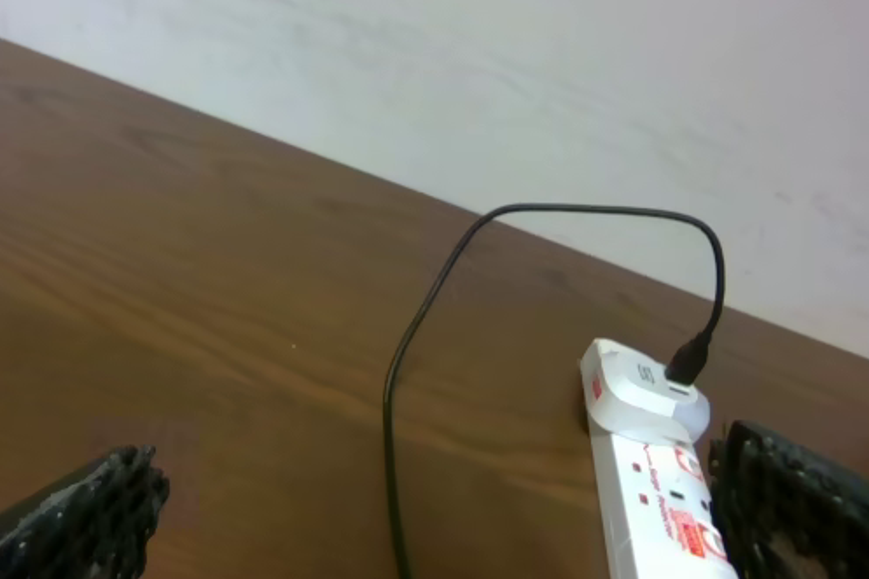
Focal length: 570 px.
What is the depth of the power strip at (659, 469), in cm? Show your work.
Real span ≈ 6.1 cm
Opposite edges: (597, 480), (698, 463)
Apparent span = sqrt((698 - 597)^2 + (480 - 463)^2) = 102 px
Distance = focal length * real span / apparent span = 570 * 6.1 / 102 = 34.1 cm
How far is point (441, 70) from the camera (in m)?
0.561
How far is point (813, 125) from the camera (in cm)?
52.6
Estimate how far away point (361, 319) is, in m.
0.394
